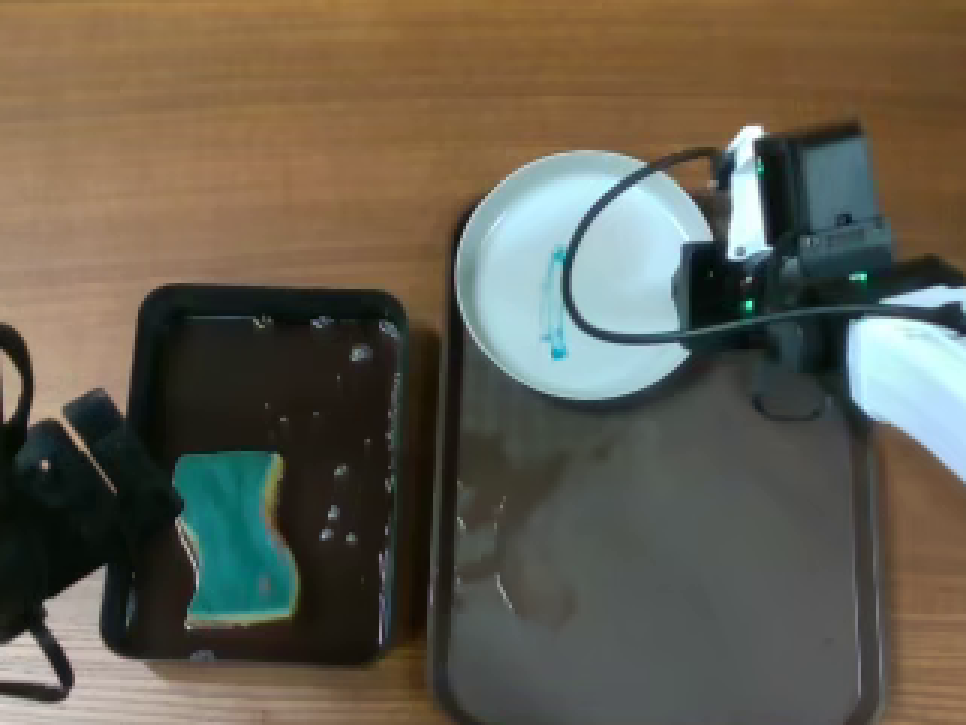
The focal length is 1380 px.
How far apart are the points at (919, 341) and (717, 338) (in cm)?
24.0
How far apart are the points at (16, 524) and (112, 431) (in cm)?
8.3
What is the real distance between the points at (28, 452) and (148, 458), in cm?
5.1
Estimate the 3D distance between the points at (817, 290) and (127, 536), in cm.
36.5
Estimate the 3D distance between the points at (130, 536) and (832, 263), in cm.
39.5
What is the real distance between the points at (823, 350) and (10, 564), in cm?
40.7
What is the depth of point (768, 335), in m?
0.818
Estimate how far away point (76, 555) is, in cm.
59.4
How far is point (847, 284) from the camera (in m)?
0.697
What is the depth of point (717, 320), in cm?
86.0
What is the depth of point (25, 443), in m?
0.584
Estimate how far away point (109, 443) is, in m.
0.606
